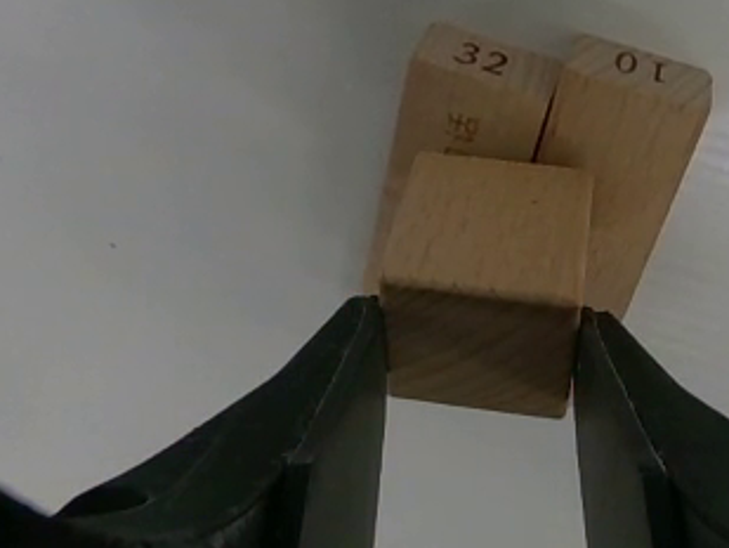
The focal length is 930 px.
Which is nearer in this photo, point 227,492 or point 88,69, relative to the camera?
point 227,492

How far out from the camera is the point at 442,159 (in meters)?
0.15

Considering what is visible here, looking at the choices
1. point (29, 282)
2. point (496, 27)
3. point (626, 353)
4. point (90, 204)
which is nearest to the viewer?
point (626, 353)

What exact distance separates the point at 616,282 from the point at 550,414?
32 mm

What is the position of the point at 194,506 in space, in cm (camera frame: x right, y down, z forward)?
(-1.2, 1.7, 7.2)

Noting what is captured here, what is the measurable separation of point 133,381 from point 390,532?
0.08 meters

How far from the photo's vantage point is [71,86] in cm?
19.8

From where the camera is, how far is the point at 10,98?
0.21m

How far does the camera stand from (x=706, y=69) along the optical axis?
148 millimetres

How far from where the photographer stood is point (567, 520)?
23.6 cm

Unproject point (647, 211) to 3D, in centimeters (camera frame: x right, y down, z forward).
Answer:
(4.9, -1.1, 15.5)

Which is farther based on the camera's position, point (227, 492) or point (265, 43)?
point (265, 43)

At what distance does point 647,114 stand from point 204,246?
10.9 cm

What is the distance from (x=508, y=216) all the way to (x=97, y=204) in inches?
4.42

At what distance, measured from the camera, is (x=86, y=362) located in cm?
25.8

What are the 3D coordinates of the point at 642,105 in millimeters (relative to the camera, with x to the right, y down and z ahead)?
(45, -27, 144)

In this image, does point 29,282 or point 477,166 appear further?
point 29,282

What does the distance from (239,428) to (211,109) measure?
4.25 inches

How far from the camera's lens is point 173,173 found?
20.4cm

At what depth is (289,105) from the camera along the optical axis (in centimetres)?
18.2

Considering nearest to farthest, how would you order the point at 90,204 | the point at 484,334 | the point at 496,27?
the point at 484,334 < the point at 496,27 < the point at 90,204

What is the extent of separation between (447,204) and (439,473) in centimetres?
11.5

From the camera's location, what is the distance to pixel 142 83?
191 mm
